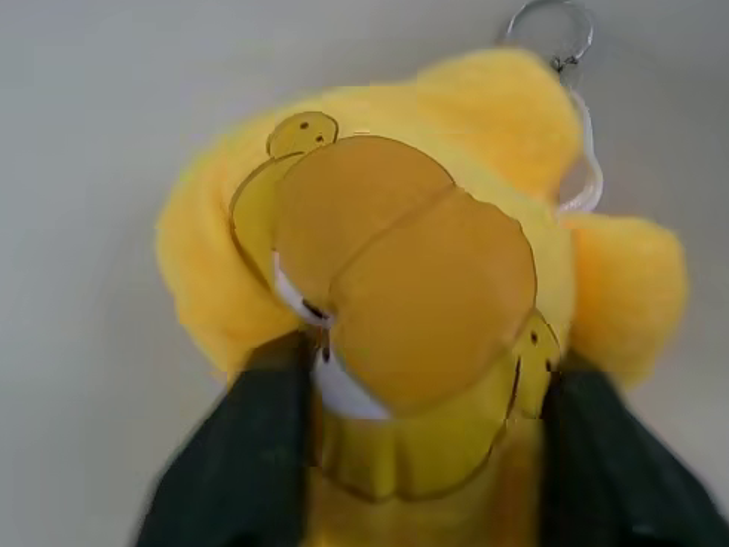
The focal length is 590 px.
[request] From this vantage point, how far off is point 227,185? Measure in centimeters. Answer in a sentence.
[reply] The estimated depth of point 227,185 from the camera is 9.6 centimeters.
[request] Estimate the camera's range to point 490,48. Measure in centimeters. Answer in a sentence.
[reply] Point 490,48 sits 14.9 centimeters from the camera.
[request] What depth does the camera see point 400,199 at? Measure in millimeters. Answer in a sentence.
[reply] Relative to the camera, point 400,199 sits at a depth of 85 millimeters.
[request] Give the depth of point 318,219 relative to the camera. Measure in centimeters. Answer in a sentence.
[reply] Measured from the camera, point 318,219 is 8.6 centimeters away.
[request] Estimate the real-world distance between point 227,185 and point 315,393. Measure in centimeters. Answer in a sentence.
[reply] In the real scene, point 227,185 and point 315,393 are separated by 3.8 centimeters, point to point.
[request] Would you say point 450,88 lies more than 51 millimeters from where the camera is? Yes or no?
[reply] yes
